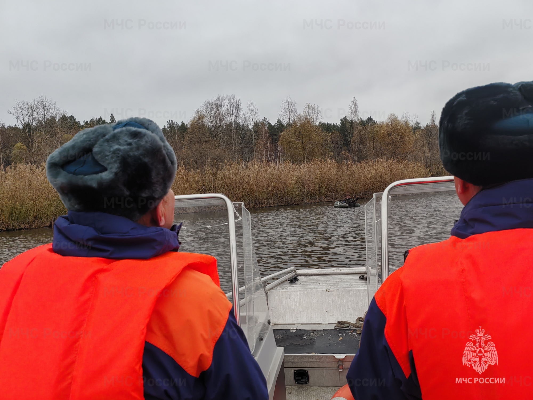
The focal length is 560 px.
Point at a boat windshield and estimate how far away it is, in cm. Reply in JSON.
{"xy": [219, 246], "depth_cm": 198.6}
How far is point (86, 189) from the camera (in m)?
1.181
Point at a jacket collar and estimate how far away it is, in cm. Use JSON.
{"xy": [110, 236], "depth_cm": 116.9}
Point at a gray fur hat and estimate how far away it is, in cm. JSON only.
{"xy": [113, 169], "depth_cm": 116.5}
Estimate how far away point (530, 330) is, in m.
1.064
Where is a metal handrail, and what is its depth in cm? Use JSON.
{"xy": [231, 244], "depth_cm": 198.6}
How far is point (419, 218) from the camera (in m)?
2.160
